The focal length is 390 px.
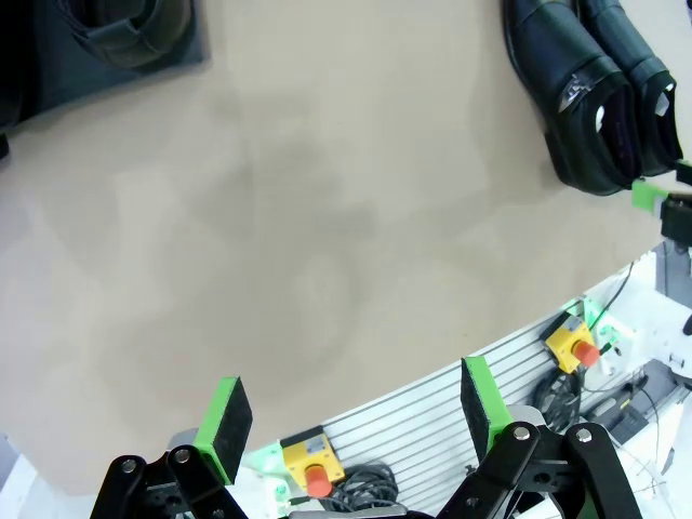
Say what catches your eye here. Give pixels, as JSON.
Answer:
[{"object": "black stand", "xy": [28, 65]}]

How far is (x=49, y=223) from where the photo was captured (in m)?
0.292

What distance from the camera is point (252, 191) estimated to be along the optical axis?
1.094 ft

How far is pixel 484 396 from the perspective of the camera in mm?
108

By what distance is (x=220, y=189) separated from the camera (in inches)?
12.85

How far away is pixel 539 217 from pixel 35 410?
2.091ft

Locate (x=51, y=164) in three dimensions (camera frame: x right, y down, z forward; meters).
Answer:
(-0.273, -0.093, 0.278)

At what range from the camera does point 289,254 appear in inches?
14.10

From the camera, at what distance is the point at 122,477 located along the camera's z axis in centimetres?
8.2

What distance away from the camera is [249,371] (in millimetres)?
383

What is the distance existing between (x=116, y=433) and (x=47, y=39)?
15.93 inches

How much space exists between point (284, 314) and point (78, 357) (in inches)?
9.06

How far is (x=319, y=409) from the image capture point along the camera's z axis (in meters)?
0.417

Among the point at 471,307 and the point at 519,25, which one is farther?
the point at 471,307

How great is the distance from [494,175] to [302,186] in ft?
0.652

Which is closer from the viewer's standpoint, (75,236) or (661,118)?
(75,236)

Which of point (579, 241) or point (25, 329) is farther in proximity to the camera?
point (579, 241)

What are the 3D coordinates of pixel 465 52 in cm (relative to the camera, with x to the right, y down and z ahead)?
(11.5, -21.2, 33.7)
